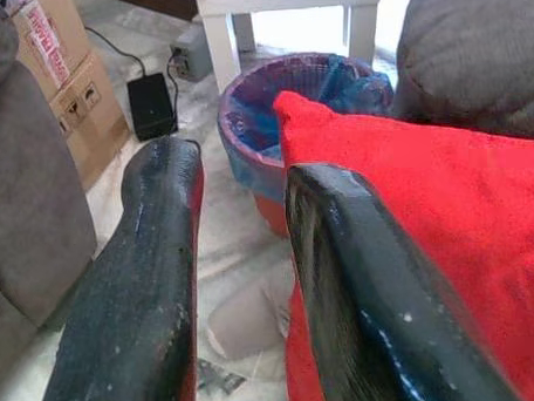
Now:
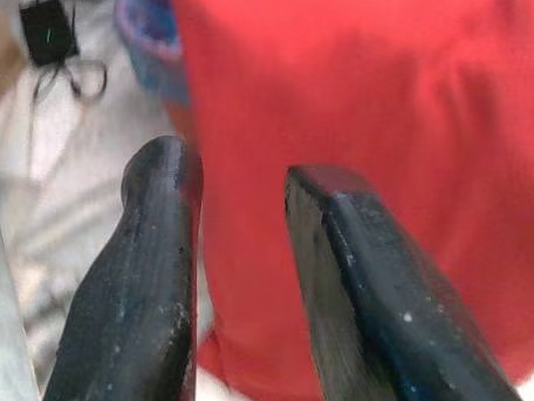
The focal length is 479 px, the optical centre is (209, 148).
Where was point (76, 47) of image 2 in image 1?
[176, 126]
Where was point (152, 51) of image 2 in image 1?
[250, 156]
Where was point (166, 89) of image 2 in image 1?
[259, 189]
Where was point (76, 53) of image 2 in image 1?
[176, 131]
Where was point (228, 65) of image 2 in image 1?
hidden
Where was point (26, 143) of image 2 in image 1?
hidden
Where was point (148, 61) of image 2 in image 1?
[244, 163]
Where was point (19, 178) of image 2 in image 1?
hidden
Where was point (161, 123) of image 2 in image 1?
[248, 206]
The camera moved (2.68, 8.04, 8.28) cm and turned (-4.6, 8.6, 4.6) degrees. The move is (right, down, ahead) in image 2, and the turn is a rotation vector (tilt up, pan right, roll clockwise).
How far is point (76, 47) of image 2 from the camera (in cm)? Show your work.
In image 1: (176, 126)
Lens distortion: small
Without the rotation = (176, 126) rotated by (4.6, -8.6, -4.6) degrees = (99, 92)
Parallax in y = 92 - 47 = 45 px
Pixels from centre = 92 - 148 = -56 px
Depth = (focal length × move down - pixels from centre × move ahead) / parallax = (479 × 8.04 - (-56) × 8.28) / 45 = (3851.16 - (-463.68)) / 45 = 4314.84 / 45 = 95.9 cm
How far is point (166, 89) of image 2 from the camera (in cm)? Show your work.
In image 1: (259, 189)
Lens distortion: small
Without the rotation = (259, 189) rotated by (4.6, -8.6, -4.6) degrees = (188, 149)
Parallax in y = 149 - 89 = 60 px
Pixels from centre = 149 - 148 = 1 px
Depth = (focal length × move down - pixels from centre × move ahead) / parallax = (479 × 8.04 - 1 × 8.28) / 60 = (3851.16 - 8.28) / 60 = 3842.88 / 60 = 64.0 cm
